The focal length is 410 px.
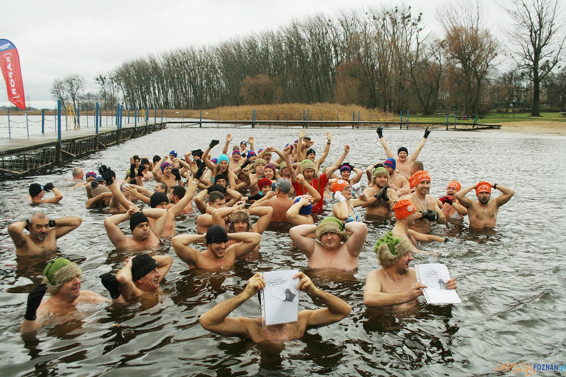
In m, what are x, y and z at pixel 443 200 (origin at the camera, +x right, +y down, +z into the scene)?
(3.36, 0.24, 8.56)

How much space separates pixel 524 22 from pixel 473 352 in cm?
5697

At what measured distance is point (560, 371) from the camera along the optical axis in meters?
3.92

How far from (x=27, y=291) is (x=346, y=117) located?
45730 mm

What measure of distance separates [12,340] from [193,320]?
185cm

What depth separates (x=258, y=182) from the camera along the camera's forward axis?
8547mm

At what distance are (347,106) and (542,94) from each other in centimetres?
3134

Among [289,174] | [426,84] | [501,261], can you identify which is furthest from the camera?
[426,84]

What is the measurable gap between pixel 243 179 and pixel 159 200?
15.8 ft

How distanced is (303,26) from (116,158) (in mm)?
57321

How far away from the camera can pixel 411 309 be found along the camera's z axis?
196 inches

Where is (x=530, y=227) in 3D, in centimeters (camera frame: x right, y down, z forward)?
(530, 84, 876)

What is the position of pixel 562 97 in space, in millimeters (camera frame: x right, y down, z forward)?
(37392, -12204, 54562)

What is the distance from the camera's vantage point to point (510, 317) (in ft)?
16.2

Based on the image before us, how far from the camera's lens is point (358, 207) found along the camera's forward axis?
1073cm

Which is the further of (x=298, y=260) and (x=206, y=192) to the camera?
(x=206, y=192)

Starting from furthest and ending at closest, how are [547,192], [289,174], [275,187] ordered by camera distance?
[547,192] → [289,174] → [275,187]

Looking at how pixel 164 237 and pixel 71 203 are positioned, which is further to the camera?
pixel 71 203

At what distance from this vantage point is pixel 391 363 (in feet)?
13.1

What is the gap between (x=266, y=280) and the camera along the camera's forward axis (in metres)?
3.31

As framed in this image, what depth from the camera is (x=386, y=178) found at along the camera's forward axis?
8695 mm

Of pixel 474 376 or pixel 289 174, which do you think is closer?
pixel 474 376

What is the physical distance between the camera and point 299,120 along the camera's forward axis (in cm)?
5041
